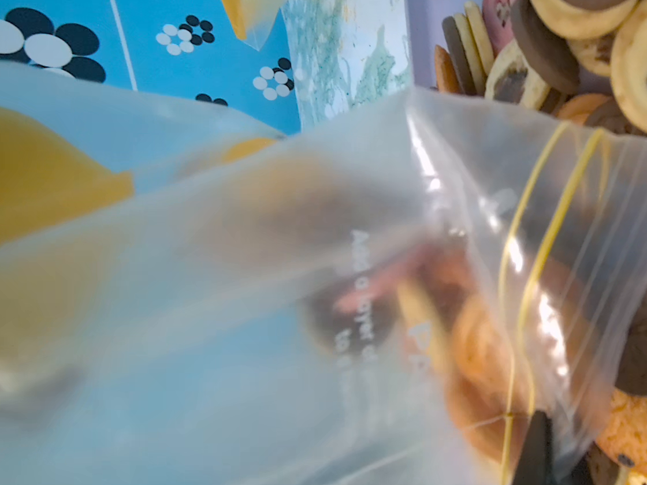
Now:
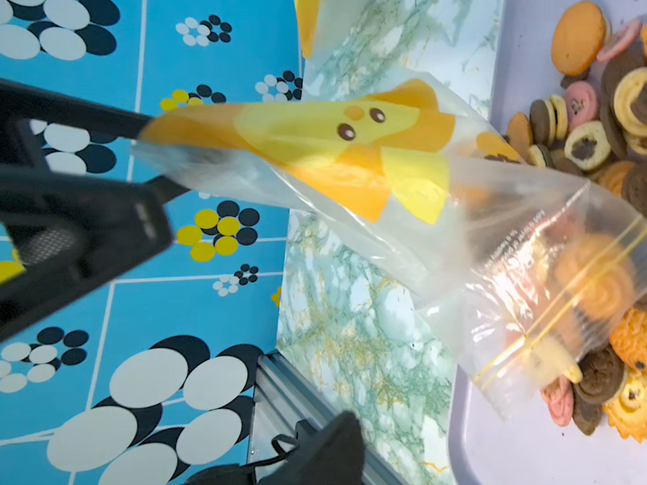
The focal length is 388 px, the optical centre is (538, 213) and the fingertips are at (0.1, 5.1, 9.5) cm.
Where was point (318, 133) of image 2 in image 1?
out of view
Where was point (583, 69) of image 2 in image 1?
out of view
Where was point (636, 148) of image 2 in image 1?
[593, 65]
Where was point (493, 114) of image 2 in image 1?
[415, 59]
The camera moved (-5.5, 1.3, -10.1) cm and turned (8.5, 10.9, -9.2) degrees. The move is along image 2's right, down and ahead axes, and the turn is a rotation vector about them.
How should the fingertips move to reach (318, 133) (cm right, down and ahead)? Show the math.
In image 1: out of view, so can't triangulate
Depth by eye ≈ 14.4 cm
Right of the camera ≈ -8.2 cm
Down from the camera ≈ -2.8 cm
Offset = (right, down, depth) − fingertips = (-8.2, -2.8, 14.4) − (0.1, 5.1, 9.5) = (-8.3, -7.9, 4.9) cm
If I closed now, would that point be between the fingertips? no
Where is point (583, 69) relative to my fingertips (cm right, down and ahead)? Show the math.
In image 1: out of view, so can't triangulate
Depth by eye ≈ 24.4 cm
Right of the camera ≈ 2.8 cm
Down from the camera ≈ -8.5 cm
Offset = (right, down, depth) − fingertips = (2.8, -8.5, 24.4) − (0.1, 5.1, 9.5) = (2.7, -13.6, 14.9) cm
If I closed now, would that point be between the fingertips? no
